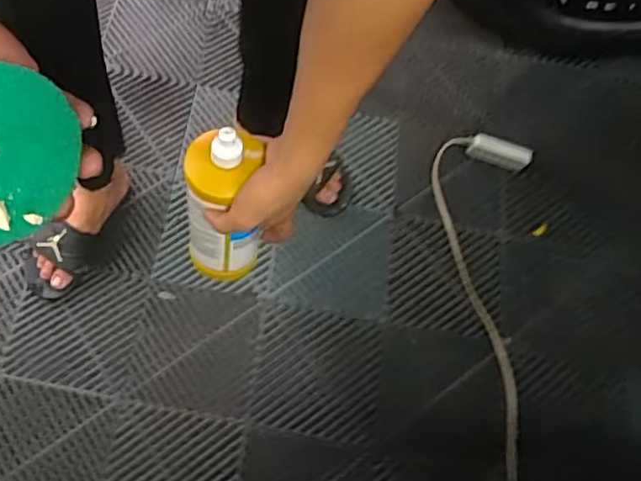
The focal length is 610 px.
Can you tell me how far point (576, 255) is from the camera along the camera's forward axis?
3.898 ft

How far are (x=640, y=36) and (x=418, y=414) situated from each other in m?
0.843

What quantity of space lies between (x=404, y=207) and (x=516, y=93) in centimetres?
35.4

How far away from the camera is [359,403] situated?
3.269 feet

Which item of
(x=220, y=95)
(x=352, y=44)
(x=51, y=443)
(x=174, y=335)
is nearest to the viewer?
(x=352, y=44)

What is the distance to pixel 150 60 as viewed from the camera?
1.130 m

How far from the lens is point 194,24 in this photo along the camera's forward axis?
118.2 centimetres

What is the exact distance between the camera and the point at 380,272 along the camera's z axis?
1.072 metres

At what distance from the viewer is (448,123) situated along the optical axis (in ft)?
3.958

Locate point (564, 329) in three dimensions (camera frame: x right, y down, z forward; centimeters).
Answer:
(41.6, 15.1, 116.2)

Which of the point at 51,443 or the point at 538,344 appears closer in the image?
the point at 51,443

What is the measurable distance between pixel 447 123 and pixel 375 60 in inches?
31.62

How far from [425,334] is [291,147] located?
2.026 ft

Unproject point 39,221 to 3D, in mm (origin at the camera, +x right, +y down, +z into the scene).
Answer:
(-138, -9, 284)

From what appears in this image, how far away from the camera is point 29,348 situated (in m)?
0.911

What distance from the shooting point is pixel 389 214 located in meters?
1.099

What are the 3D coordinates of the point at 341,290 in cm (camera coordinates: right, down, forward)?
(2.9, 8.2, 104.3)

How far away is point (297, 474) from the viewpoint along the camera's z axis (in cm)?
94.4

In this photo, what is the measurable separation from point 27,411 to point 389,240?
0.648m

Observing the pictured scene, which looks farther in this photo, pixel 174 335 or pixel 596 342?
pixel 596 342

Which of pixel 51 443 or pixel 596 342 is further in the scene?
pixel 596 342

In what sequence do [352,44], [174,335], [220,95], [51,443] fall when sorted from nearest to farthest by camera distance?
[352,44], [51,443], [174,335], [220,95]

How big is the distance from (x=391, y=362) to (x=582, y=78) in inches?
27.84
